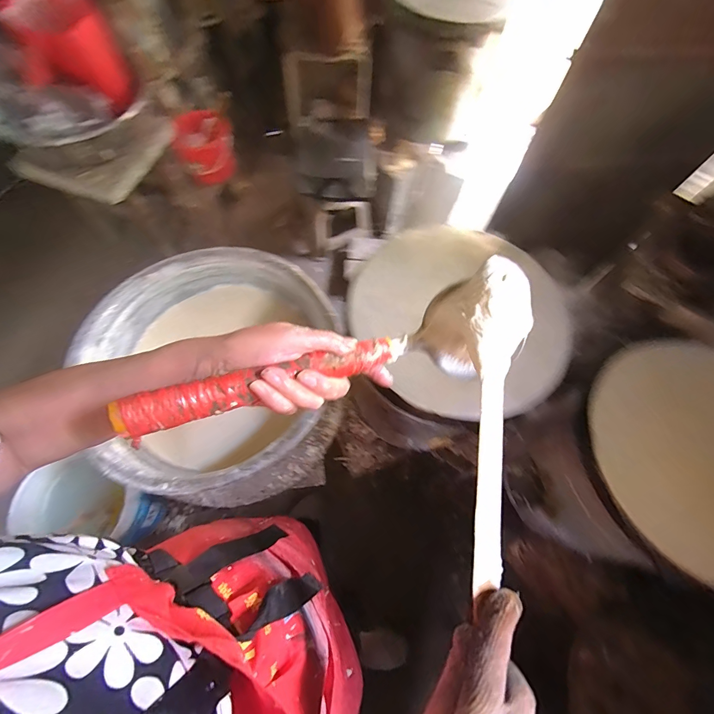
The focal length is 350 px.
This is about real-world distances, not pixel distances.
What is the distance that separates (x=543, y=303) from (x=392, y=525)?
0.976 m

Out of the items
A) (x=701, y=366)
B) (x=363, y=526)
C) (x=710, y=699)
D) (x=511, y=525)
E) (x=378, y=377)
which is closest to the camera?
(x=378, y=377)

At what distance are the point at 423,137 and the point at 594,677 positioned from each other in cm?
171.6

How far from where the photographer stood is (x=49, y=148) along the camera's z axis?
100.0 centimetres

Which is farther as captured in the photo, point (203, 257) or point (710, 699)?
point (203, 257)

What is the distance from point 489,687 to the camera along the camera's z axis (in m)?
0.249

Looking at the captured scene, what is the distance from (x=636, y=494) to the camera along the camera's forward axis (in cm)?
62.9

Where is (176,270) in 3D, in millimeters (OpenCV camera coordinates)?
(-436, -210, 857)

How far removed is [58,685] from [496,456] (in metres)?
0.307

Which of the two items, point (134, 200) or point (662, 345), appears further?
point (134, 200)

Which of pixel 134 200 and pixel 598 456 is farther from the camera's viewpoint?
pixel 134 200

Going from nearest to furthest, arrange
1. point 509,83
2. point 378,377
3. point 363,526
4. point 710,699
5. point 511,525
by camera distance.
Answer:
point 378,377 → point 710,699 → point 511,525 → point 363,526 → point 509,83

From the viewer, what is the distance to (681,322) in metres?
0.679

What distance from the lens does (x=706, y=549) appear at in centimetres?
53.2

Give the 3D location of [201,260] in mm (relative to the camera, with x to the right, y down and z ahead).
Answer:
(-376, -235, 857)

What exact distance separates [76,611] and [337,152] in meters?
1.345

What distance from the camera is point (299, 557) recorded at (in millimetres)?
607

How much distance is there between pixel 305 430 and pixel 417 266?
38.2 cm

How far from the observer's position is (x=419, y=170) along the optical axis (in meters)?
1.572

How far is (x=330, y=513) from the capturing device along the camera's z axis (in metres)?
1.306

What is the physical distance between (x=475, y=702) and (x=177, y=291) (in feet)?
3.002

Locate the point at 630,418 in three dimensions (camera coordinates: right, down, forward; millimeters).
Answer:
(535, 121, 693)

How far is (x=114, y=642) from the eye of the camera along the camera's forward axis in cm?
20.4
